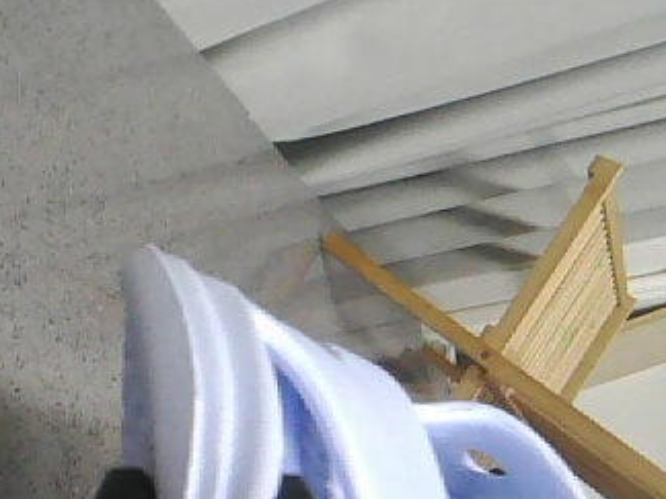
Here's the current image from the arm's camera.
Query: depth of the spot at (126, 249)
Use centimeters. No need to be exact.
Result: 54 cm
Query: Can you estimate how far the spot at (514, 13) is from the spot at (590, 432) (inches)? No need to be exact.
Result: 14 in
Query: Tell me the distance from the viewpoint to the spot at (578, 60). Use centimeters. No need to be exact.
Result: 85 cm
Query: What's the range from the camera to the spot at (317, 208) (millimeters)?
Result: 991 mm
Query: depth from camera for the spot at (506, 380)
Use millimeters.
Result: 891 mm
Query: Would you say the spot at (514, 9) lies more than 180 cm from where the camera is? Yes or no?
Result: no
